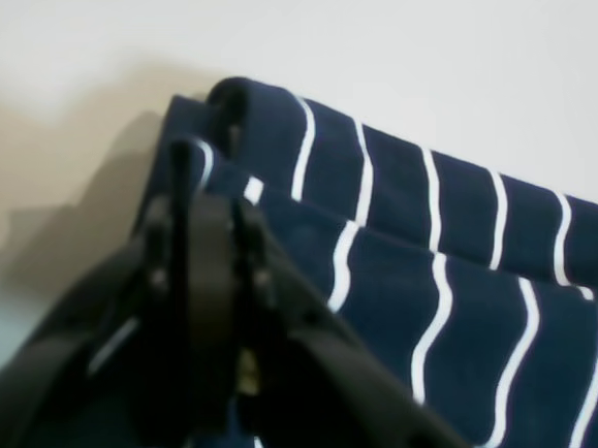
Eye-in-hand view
Could you check if the spot at column 412, row 312 is closer to the camera than 80 mm? Write 1 for yes and 0 for no.
0
The spot at column 139, row 275 and the spot at column 234, row 31: which of them is farther from the lens?
The spot at column 234, row 31.
How much distance separates the camera from the spot at column 59, row 429? Roughly is fine.
About 65 mm.
Estimate the real-world distance between the spot at column 445, row 241 and the spot at column 461, row 13. Roughly is fine.
About 84 mm.
What's the spatial distance between the spot at column 81, row 120 and the spot at column 412, row 312? Roughly is fine.
About 114 mm.
